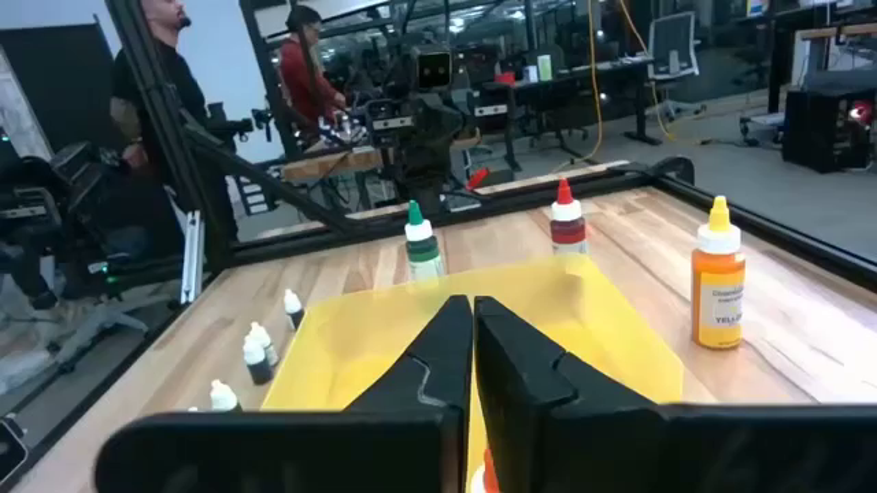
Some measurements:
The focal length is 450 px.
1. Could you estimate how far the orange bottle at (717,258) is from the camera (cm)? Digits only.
32.1
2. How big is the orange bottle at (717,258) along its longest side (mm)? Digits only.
119
